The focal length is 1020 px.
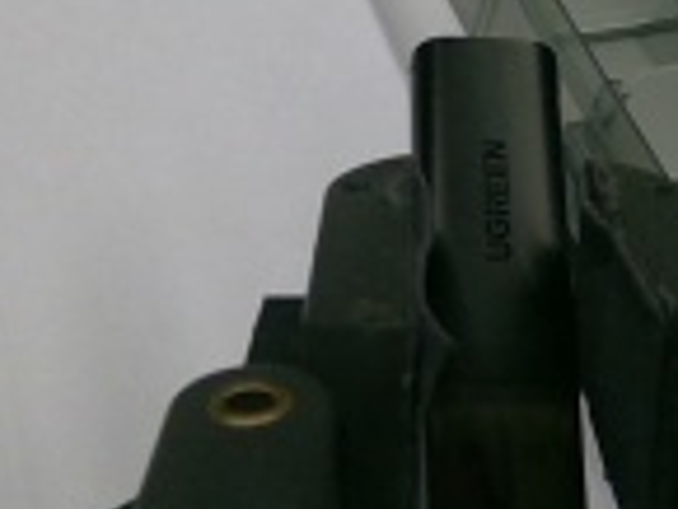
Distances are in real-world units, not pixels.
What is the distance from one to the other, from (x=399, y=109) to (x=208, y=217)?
53 mm

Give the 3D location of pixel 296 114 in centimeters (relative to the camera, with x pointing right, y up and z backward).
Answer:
(-0.9, 3.2, -22.8)

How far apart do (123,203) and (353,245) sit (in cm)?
13.2

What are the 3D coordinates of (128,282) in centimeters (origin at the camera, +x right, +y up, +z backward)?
(-4.0, -0.5, -19.9)

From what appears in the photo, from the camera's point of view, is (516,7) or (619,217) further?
(516,7)

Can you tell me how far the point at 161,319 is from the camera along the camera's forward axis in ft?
0.642

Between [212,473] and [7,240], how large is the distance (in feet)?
0.489

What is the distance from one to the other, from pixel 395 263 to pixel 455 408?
0.046 ft

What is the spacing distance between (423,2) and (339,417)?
0.198 m

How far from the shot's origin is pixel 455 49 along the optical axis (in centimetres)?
10.4

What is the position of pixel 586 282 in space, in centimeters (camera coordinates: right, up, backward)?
(2.2, -0.2, -8.8)

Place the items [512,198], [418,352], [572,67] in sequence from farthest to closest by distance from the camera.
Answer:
1. [572,67]
2. [512,198]
3. [418,352]

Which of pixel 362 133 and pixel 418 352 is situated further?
pixel 362 133

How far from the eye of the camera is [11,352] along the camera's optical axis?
0.188 meters

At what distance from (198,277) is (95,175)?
0.032 metres

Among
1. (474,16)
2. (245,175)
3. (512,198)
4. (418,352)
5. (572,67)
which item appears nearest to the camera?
(418,352)

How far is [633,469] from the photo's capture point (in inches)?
3.08

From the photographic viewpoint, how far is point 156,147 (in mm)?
218

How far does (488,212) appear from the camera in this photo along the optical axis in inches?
3.73

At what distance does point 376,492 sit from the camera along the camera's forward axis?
7.4cm

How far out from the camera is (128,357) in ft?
0.625

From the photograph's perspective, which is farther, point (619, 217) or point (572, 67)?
point (572, 67)

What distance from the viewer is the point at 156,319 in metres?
0.196
